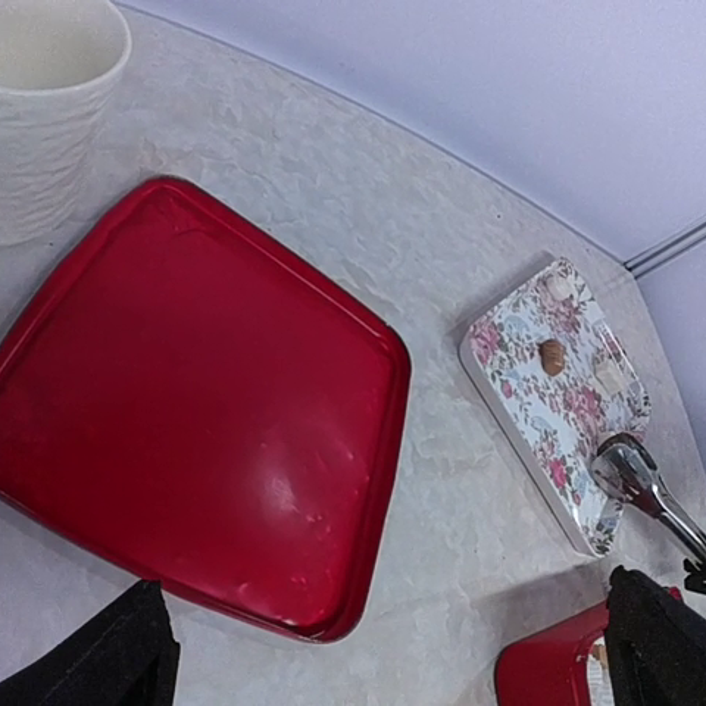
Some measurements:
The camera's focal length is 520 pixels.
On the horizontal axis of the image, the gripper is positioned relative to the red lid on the right.
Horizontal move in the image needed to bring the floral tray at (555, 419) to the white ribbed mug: left.
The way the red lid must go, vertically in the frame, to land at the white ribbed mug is up.
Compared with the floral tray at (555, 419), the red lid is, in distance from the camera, closer.
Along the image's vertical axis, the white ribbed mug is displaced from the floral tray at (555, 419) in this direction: up.
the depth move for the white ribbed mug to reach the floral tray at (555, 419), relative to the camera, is farther
